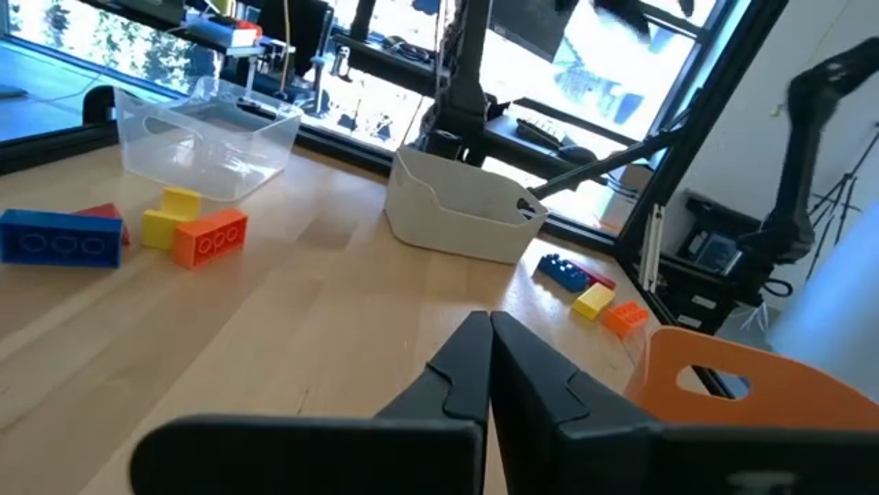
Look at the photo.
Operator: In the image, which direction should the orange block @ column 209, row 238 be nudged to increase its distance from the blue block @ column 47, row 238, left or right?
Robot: Right.
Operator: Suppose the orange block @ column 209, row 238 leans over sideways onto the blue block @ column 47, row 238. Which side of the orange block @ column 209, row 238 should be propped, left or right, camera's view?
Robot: Left.
